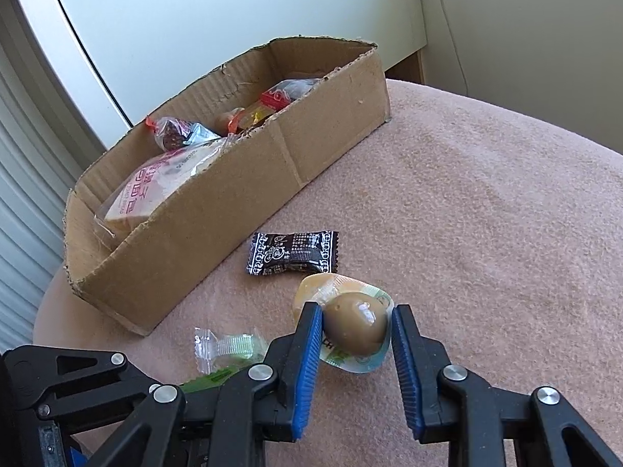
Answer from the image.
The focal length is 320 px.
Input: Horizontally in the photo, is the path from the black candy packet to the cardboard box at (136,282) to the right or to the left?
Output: left
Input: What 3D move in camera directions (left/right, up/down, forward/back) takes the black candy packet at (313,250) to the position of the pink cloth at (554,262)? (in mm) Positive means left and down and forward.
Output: (-124, 6, -33)
